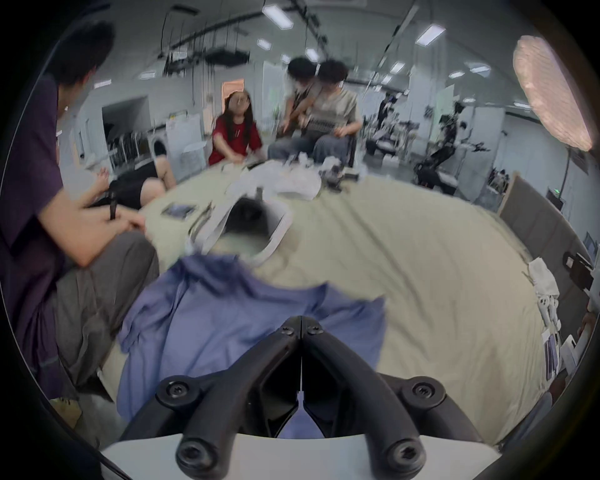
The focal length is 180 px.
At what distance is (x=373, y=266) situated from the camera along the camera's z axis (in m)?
0.371

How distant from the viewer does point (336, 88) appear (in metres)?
1.030

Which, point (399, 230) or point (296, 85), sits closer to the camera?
point (399, 230)

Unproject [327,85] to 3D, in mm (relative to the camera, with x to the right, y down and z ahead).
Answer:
(214, -1209, 1027)

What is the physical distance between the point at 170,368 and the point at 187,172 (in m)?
2.390

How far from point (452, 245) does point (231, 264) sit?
643 mm

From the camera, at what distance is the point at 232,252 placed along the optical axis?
0.391 meters

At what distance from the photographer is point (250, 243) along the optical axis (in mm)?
416

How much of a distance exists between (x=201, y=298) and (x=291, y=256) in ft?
0.680

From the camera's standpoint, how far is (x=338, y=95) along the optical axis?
1.060 metres

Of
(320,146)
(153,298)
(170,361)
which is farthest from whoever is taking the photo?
(320,146)

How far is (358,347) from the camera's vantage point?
0.785ft

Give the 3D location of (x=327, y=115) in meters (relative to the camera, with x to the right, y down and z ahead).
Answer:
(0.217, -0.999, 1.179)

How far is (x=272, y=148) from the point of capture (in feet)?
3.594

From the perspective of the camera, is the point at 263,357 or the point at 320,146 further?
the point at 320,146

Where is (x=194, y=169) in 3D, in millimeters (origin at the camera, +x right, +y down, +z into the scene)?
(-1357, -913, 1892)

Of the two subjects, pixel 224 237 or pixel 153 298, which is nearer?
pixel 153 298

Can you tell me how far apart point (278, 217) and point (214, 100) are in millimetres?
7580

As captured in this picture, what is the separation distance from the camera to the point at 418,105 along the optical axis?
132.94 inches

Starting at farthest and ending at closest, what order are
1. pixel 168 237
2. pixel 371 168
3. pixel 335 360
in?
pixel 371 168, pixel 168 237, pixel 335 360

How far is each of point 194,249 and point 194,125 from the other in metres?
2.439

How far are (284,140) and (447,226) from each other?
112.2 centimetres

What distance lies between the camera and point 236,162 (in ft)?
3.179
